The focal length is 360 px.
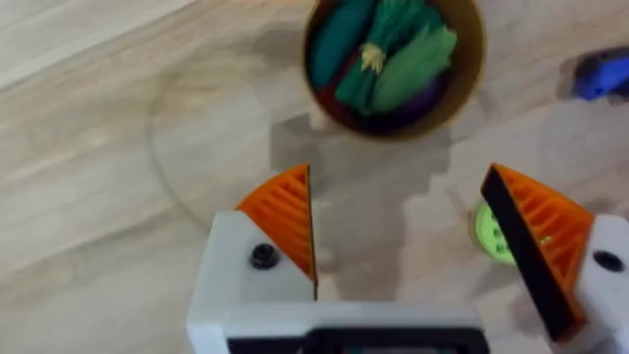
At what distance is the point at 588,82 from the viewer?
0.362 m

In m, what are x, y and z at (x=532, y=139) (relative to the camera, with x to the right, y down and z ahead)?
(0.237, -0.045, 0.385)

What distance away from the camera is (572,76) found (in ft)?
1.247

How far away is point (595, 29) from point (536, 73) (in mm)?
74

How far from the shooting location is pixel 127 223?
0.395 meters

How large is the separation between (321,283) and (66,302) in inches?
11.39

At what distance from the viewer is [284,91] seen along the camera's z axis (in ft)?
1.248

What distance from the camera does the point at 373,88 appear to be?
1.028 feet

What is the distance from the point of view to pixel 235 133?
0.385m

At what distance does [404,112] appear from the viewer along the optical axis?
0.349 metres

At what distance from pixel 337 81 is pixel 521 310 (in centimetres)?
32.6

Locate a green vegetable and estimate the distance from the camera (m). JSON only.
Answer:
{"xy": [411, 73], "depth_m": 0.302}

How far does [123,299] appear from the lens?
0.403m

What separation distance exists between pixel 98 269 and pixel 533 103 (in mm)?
509

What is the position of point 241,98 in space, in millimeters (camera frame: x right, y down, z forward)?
(-75, -87, 381)
